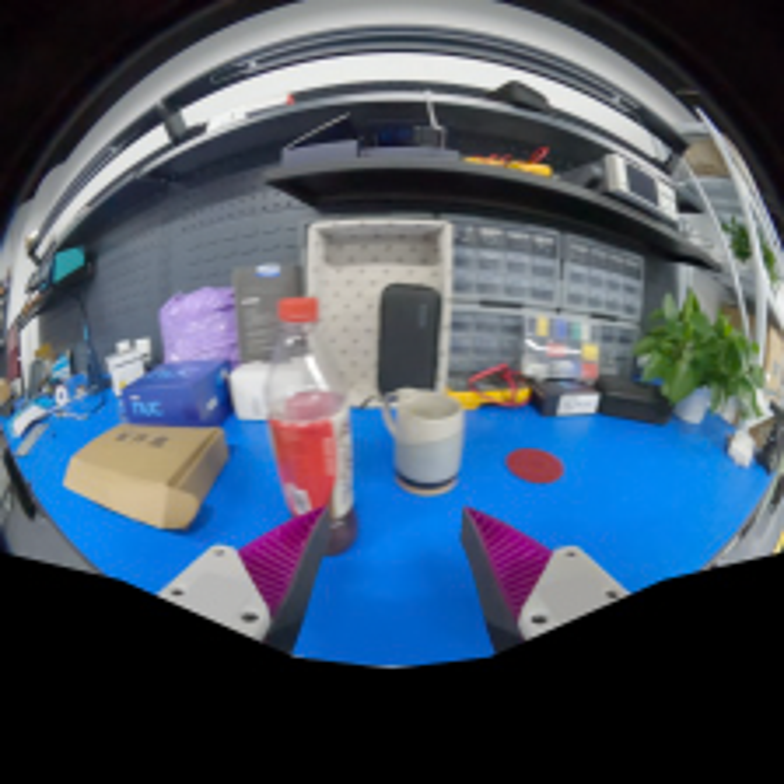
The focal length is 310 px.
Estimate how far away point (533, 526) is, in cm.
29.5
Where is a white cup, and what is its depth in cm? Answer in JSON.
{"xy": [428, 428], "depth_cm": 32.5}
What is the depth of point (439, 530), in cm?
30.2
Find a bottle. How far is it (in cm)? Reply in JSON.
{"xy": [306, 397], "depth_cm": 20.5}
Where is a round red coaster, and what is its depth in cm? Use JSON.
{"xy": [537, 467], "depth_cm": 40.2}
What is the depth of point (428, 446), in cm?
33.3
